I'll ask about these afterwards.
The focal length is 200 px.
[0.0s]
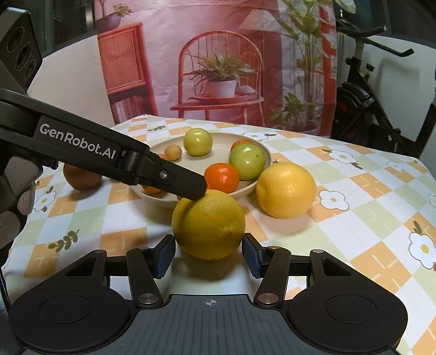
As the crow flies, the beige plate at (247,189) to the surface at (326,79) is 45 inches.
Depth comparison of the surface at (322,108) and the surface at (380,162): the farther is the surface at (322,108).
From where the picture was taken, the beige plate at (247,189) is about 8 inches away.
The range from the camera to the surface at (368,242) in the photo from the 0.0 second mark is 6 inches.
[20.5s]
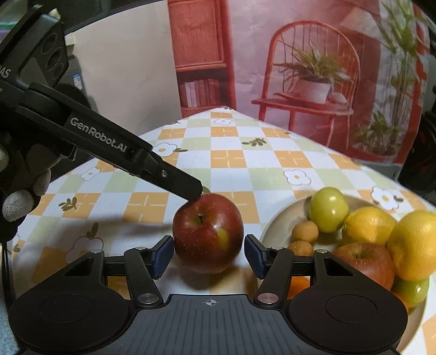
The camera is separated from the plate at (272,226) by 7 inches.
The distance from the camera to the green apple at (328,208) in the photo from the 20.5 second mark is 7 inches.
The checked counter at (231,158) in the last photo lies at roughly 13 inches from the camera.
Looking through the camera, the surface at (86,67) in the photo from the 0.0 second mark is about 35 inches away.
